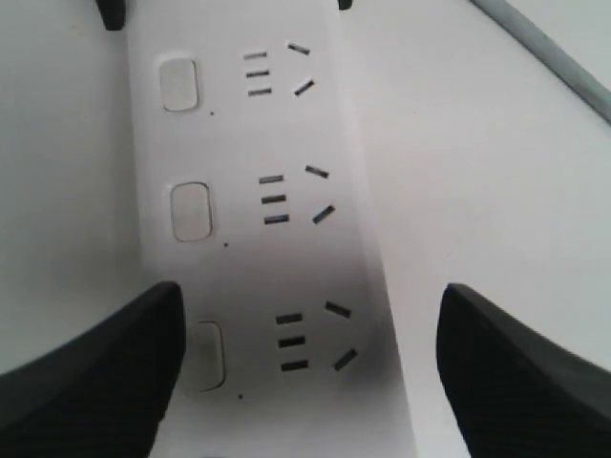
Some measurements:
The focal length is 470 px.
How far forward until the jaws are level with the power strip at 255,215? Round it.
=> Roughly 0.03 m.
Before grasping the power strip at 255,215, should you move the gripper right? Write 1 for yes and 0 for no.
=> 0
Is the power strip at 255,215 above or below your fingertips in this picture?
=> Above.
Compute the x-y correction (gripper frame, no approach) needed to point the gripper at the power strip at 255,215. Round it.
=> Left 0.02 m; up 0.02 m.
